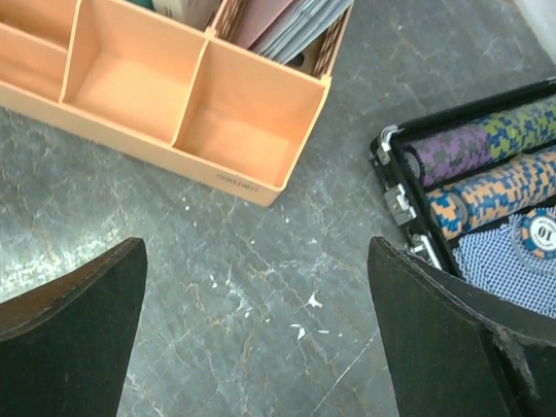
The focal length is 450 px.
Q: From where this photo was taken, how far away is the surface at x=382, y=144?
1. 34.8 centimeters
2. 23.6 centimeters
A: 1.
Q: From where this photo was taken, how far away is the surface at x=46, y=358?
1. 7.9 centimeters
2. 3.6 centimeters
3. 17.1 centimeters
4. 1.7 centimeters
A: 1.
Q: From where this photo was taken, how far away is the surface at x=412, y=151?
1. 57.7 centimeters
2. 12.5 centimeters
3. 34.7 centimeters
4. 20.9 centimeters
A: 3.
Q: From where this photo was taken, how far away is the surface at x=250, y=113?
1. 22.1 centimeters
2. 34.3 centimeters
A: 2.
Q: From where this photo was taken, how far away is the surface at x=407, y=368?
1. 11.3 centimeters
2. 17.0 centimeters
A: 1.
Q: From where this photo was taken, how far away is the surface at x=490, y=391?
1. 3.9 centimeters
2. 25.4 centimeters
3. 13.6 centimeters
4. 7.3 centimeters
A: 4.
